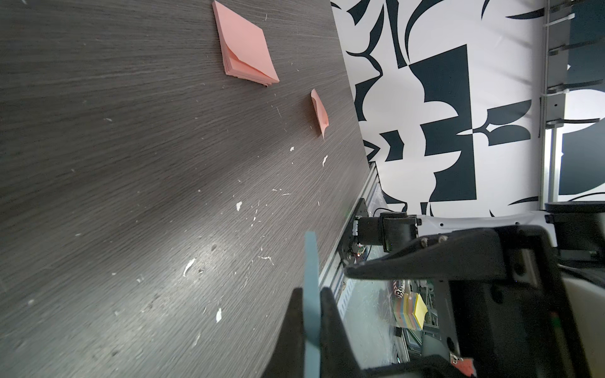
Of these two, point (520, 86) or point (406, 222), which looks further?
point (520, 86)

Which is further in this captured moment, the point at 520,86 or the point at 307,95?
the point at 520,86

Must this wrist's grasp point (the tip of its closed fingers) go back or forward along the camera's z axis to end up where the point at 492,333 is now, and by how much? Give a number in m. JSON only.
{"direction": "forward", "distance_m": 0.018}

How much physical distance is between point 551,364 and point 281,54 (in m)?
0.396

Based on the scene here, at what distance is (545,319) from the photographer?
94mm

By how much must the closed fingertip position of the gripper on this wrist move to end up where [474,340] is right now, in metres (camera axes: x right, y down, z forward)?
(0.101, 0.040, 0.033)

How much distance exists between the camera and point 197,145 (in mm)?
208

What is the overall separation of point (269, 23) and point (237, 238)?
0.301 meters

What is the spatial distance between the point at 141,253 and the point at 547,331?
0.799ft

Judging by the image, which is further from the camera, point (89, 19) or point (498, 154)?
point (498, 154)

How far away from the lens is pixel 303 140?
1.226 feet

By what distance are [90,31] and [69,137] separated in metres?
0.074

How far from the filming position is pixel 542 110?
50.5cm

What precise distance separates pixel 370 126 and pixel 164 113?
25.13 inches

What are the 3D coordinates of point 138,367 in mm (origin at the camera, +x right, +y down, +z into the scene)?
(-124, 127, 154)

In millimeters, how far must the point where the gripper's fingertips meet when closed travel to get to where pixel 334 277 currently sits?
351

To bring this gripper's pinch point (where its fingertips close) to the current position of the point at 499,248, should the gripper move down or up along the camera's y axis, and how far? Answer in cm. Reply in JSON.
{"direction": "up", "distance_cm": 2.0}

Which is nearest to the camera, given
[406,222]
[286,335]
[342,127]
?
[286,335]

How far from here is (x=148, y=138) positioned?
0.173 metres

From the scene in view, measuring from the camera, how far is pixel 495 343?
112mm

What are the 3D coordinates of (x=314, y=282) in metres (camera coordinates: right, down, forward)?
(0.002, 0.037, 0.083)

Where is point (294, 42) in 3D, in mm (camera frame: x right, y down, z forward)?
(-25, -236, 381)

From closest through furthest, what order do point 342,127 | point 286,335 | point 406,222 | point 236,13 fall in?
point 286,335, point 236,13, point 406,222, point 342,127

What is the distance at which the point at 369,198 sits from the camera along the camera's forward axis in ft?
2.147

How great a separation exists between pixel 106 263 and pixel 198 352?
11.0cm

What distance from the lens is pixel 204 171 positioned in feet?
0.695

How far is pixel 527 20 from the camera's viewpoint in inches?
18.32
